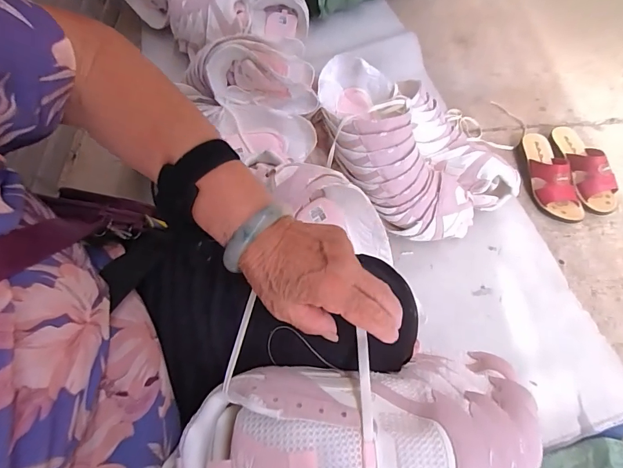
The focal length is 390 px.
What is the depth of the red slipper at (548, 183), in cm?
87.3
